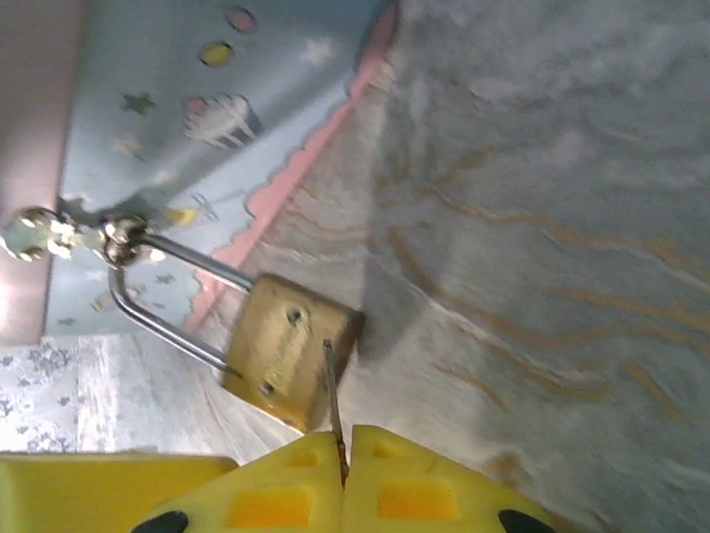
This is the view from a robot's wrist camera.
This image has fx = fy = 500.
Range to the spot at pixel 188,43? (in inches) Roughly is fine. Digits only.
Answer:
4
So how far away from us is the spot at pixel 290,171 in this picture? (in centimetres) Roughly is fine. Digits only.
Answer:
14
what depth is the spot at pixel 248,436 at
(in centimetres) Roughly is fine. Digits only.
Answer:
17
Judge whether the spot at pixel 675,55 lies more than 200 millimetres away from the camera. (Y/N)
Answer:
N
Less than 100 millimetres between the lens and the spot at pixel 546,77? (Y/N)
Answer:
Y
